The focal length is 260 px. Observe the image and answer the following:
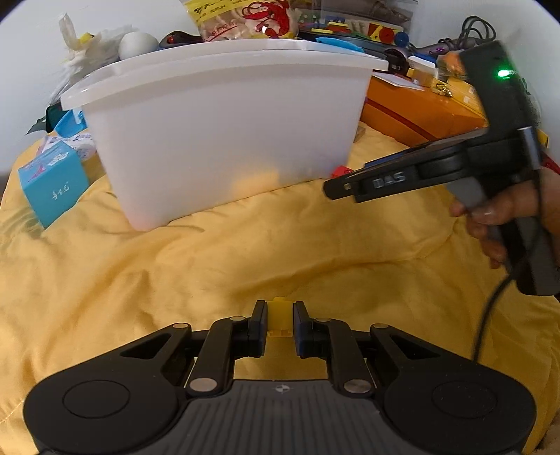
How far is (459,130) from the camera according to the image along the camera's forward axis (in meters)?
0.281

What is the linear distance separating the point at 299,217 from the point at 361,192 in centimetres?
7.2

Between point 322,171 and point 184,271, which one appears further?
point 322,171

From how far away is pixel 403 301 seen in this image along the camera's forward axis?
0.181 metres

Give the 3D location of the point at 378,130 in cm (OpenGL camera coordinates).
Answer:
(16.7, 20.0, -38.7)

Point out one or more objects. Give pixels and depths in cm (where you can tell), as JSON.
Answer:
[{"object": "blue carton", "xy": [52, 182]}, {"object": "yellow cloth", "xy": [174, 280], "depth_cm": 18.7}, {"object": "small yellow block", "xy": [279, 315], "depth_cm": 13.2}, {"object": "white plastic bin", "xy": [224, 122], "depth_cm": 17.8}]

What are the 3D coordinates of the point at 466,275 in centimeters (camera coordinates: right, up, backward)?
(17.2, -2.4, -19.6)

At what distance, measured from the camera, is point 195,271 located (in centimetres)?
19.4

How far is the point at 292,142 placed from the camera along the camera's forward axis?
225 mm

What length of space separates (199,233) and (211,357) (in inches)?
6.09

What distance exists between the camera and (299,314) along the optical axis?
11.8 centimetres

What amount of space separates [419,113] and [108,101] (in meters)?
0.381

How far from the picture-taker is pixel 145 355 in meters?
0.078

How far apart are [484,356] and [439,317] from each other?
0.055 meters

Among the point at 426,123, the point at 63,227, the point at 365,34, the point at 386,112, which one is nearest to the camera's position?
the point at 63,227

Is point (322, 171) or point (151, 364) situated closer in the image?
point (151, 364)

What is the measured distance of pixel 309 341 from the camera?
0.100 m

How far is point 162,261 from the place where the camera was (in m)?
0.192
